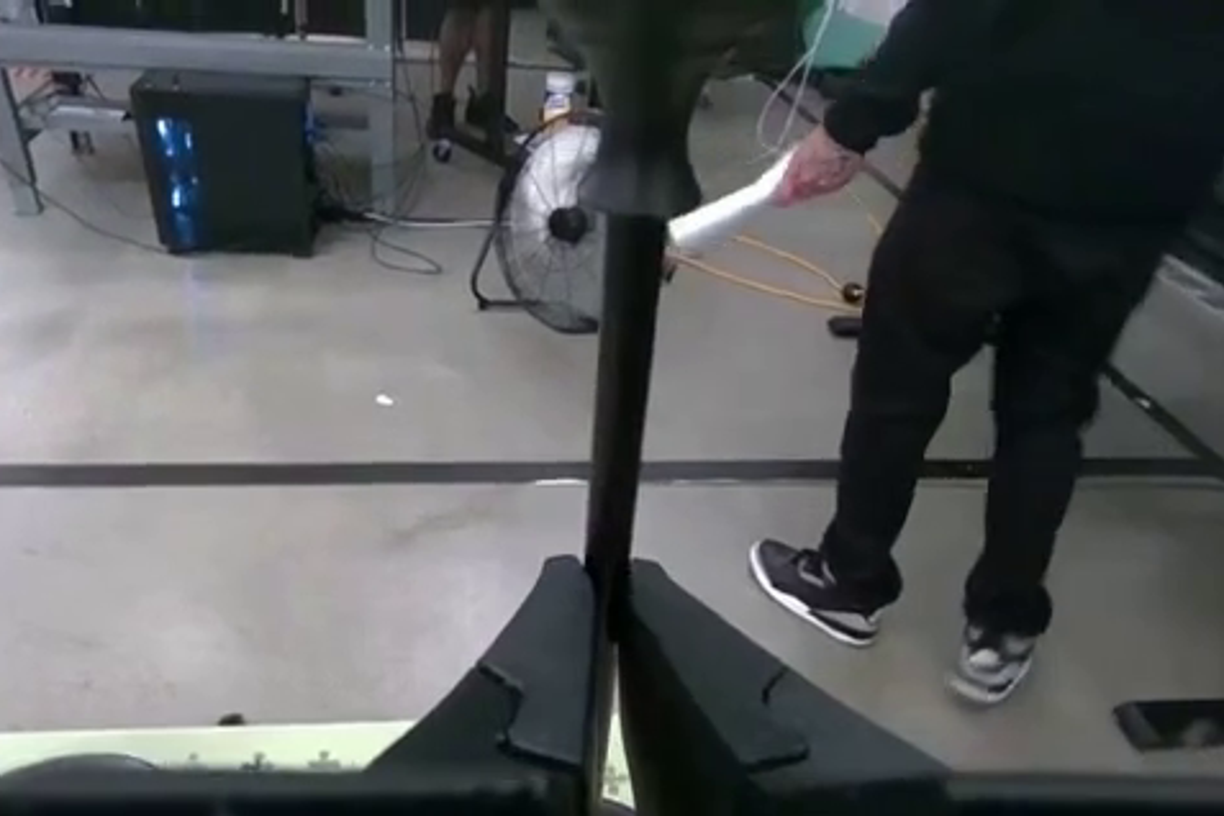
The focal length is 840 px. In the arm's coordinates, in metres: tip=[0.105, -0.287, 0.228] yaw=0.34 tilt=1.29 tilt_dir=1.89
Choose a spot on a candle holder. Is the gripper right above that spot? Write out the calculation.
Candle holder: at (609, 386)
Spot straight below the gripper: (612, 597)
Gap right in the image ≈ -0.003 m
Gap up in the image ≈ -0.001 m
Image right, in the arm's axes = (cos(yaw), sin(yaw)) = (cos(0.34), sin(0.34)) = (0.943, 0.333)
Image up, in the arm's axes = (-sin(yaw), cos(yaw)) = (-0.333, 0.943)
Move = gap right × image right + gap up × image up = -0.003 × (0.943, 0.333) + (-0.001) × (-0.333, 0.943) = (-0.002, -0.002) m
Target = tip + move = (0.105, -0.287) + (-0.002, -0.002) = (0.103, -0.289) m
Length of the move = √((-0.002)² + (-0.002)²) = 0.003 m
Lined up (within 0.02 m)? 0.003 < 0.02, so yes
